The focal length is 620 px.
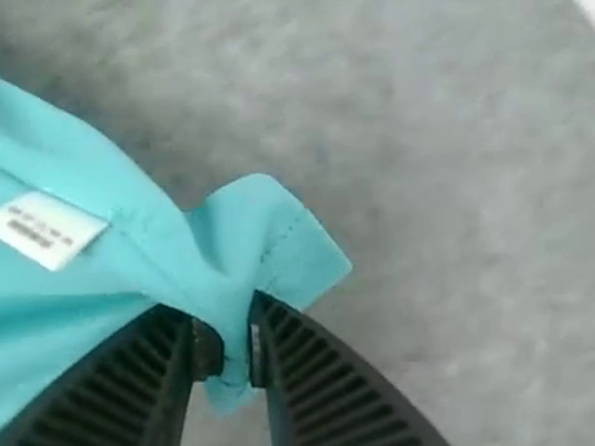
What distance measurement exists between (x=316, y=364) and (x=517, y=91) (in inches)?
10.25

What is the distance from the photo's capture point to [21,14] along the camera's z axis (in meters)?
0.21

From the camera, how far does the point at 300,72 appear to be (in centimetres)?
26.0

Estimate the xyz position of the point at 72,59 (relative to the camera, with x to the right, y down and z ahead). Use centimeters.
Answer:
(-8.0, -5.8, 21.4)

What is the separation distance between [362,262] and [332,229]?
22 mm

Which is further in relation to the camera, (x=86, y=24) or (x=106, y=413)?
(x=86, y=24)

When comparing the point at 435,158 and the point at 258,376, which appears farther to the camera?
the point at 435,158

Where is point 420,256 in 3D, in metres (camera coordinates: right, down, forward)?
(0.057, 0.016, 0.294)

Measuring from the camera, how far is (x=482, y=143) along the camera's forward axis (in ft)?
1.02

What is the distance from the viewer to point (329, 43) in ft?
0.87

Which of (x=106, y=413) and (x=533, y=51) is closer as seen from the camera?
(x=106, y=413)

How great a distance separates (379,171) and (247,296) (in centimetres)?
16.2

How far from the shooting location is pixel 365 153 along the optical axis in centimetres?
27.7

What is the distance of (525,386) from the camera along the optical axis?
328 mm

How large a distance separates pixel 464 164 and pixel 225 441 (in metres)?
0.17

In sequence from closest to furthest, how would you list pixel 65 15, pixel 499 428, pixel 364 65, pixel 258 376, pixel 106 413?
pixel 106 413
pixel 258 376
pixel 65 15
pixel 364 65
pixel 499 428

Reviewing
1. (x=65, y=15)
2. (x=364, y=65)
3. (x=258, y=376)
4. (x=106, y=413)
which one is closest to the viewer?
(x=106, y=413)

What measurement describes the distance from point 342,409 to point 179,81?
169 mm

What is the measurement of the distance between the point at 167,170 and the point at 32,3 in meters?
0.07

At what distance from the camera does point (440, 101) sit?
29.8 cm

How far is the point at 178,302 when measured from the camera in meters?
0.12

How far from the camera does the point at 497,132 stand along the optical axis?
31.7cm

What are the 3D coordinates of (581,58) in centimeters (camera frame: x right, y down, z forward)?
(15.8, -9.2, 34.9)
